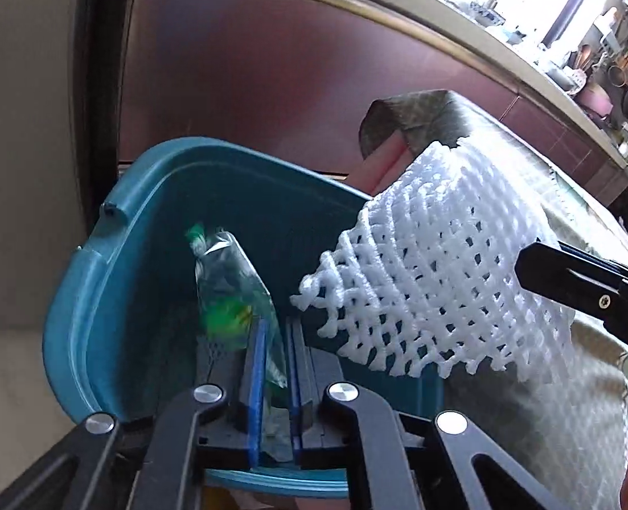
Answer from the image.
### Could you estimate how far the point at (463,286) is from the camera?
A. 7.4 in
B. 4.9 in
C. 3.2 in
B.

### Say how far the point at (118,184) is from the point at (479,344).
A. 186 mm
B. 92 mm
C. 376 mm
A.

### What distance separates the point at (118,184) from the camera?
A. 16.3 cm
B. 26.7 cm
A.

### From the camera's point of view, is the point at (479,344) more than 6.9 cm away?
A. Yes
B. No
A.

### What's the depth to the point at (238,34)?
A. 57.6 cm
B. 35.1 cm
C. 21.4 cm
B.

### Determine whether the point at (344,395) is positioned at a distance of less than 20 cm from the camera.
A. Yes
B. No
A.

